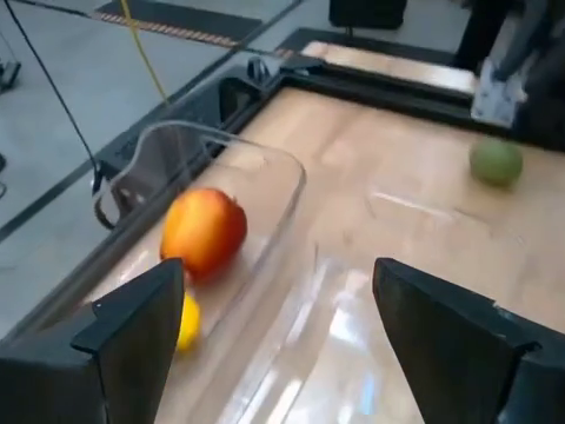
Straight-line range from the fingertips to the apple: 9 inches.
